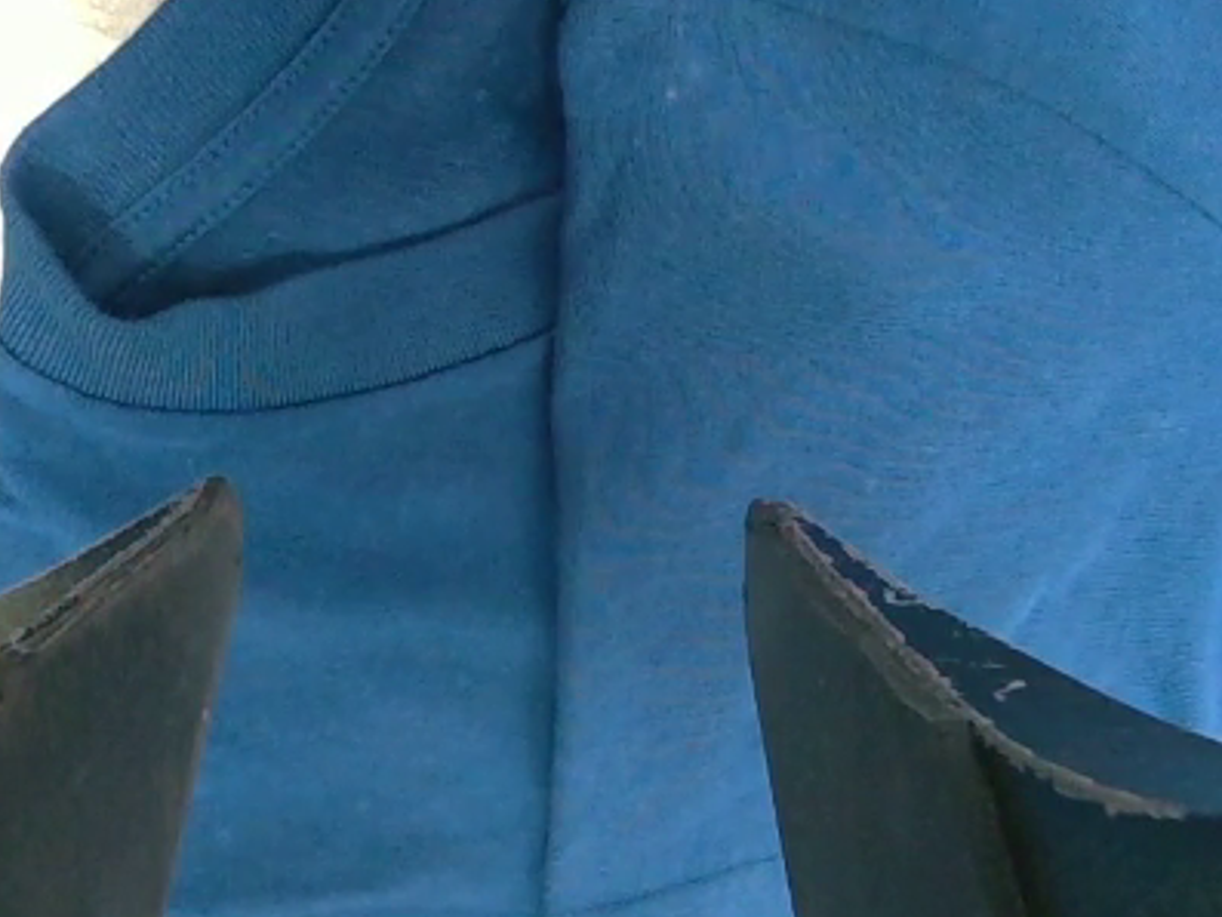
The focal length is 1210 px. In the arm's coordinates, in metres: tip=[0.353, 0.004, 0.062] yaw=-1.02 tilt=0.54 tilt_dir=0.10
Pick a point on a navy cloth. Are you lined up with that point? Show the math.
Navy cloth: at (1001, 149)
Going straight down, the gripper lands at: (424, 377)
Gap right in the picture ≈ 0.097 m
Gap up in the picture ≈ 0.032 m
Picture right, in the arm's axes = (cos(yaw), sin(yaw)) = (cos(-1.02), sin(-1.02)) = (0.523, -0.852)
Picture up, in the arm's axes = (-sin(yaw), cos(yaw)) = (0.852, 0.523)
Move = gap right × picture right + gap up × picture up = 0.097 × (0.523, -0.852) + 0.032 × (0.852, 0.523) = (0.078, -0.066) m
Target = tip + move = (0.353, 0.004) + (0.078, -0.066) = (0.431, -0.062) m
Length of the move = √(0.078² + (-0.066)²) = 0.102 m
Lined up (within 0.02 m)? 0.102 ≥ 0.02, so no
